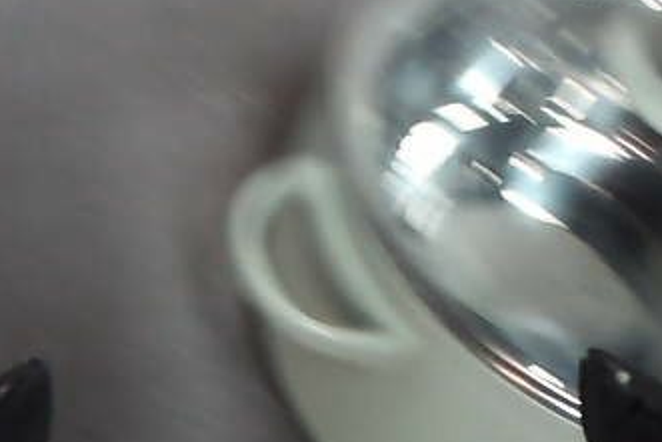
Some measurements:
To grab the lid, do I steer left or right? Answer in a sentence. Aligning the TCP with the lid requires a shift to the right.
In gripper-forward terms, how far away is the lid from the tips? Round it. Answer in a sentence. In the gripper's forward direction, the gap from the tips to the lid measures 12 in.
